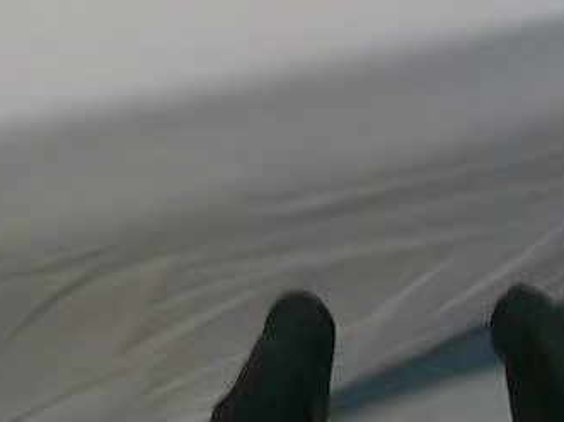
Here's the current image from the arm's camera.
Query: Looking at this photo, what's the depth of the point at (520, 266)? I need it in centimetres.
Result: ~33 cm.
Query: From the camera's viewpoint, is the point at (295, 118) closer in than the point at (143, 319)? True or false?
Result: True.
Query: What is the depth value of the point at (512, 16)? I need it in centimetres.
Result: ~21 cm.
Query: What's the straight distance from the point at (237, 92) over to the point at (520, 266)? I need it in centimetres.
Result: ~18 cm.
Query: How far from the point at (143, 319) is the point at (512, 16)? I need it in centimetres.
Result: ~18 cm.
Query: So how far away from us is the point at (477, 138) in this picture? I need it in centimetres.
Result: ~24 cm.
